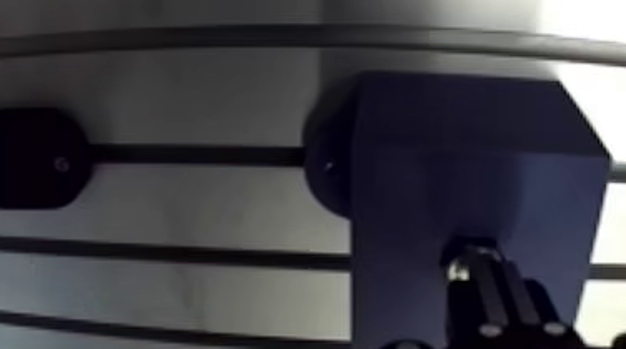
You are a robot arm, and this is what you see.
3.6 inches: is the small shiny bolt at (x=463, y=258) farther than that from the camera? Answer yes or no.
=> Yes.
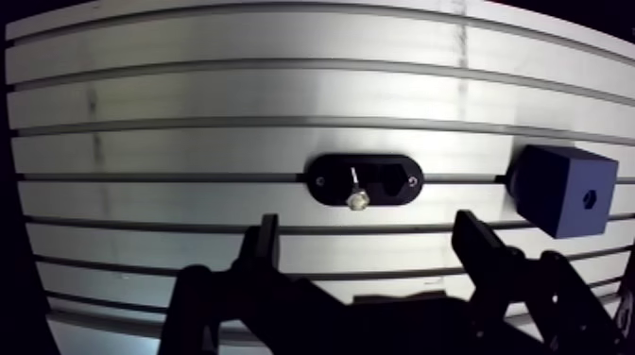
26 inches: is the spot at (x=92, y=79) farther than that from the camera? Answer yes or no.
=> No.
